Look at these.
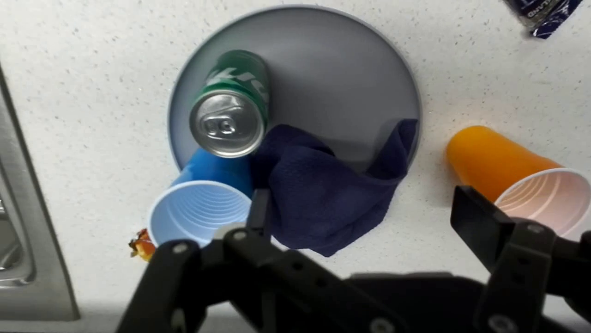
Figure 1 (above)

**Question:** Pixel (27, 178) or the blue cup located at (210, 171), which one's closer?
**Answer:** blue cup located at (210, 171)

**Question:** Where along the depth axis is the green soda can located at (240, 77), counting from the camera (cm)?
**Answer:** 26.6

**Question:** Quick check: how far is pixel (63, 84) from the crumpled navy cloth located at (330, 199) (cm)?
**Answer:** 28.7

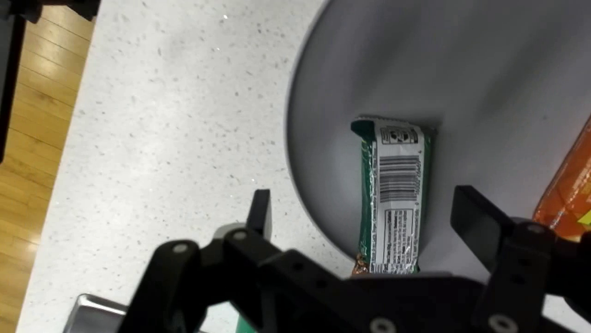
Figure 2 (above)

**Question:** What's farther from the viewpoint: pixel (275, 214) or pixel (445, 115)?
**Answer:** pixel (275, 214)

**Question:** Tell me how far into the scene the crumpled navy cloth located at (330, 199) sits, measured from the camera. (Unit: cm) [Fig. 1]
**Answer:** 33.6

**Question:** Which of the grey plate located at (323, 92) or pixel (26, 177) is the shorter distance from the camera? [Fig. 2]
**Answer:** grey plate located at (323, 92)

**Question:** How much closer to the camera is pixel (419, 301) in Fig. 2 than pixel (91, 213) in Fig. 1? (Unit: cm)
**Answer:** 32.9

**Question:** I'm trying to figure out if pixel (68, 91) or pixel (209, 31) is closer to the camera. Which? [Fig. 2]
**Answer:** pixel (209, 31)

